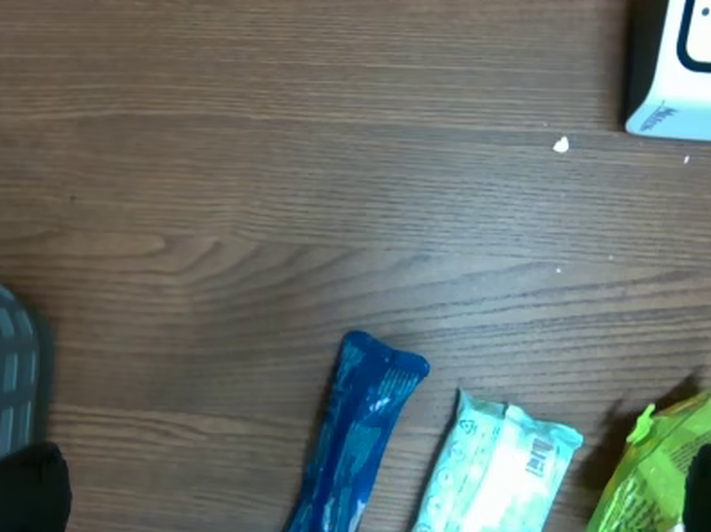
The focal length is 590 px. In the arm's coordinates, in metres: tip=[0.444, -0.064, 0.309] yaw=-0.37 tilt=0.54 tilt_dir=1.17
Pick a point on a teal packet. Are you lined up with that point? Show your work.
Teal packet: pixel (504, 458)
Where the gripper would land: (359, 360)
Error right in the image: about 0.094 m
Error up in the image: about -0.061 m
Image right, in the arm's axes = (cos(yaw), sin(yaw)) = (cos(-0.37), sin(-0.37)) = (0.932, -0.362)
Image up, in the arm's axes = (-sin(yaw), cos(yaw)) = (0.362, 0.932)
Move = error right * image right + error up * image up = 0.094 * (0.932, -0.362) + (-0.061) * (0.362, 0.932) = (0.066, -0.091) m
Goal = tip + move = (0.444, -0.064) + (0.066, -0.091) = (0.510, -0.155) m
Length of the move = sqrt(0.066^2 + (-0.091)^2) = 0.112 m
Lined up (within 0.02 m)? 0.112 >= 0.02, so no
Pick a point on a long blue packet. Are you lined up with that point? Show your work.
Long blue packet: pixel (379, 374)
Where the gripper would land: (359, 360)
Error right in the image: about 0.014 m
Error up in the image: about -0.008 m
Image right, in the arm's axes = (cos(yaw), sin(yaw)) = (cos(-0.37), sin(-0.37)) = (0.932, -0.362)
Image up, in the arm's axes = (-sin(yaw), cos(yaw)) = (0.362, 0.932)
Move = error right * image right + error up * image up = 0.014 * (0.932, -0.362) + (-0.008) * (0.362, 0.932) = (0.010, -0.013) m
Goal = tip + move = (0.444, -0.064) + (0.010, -0.013) = (0.454, -0.077) m
Length of the move = sqrt(0.010^2 + (-0.013)^2) = 0.016 m
Lined up (within 0.02 m)? 0.016 < 0.02, so yes
